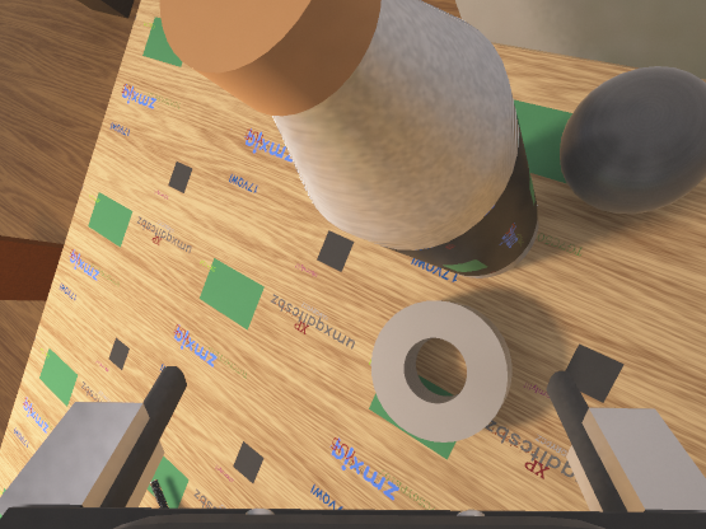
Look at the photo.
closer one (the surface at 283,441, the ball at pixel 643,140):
The ball at pixel 643,140
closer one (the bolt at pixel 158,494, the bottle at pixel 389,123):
The bottle
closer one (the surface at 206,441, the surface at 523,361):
The surface at 523,361
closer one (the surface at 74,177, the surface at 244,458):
The surface at 244,458
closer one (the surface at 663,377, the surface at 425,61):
The surface at 425,61
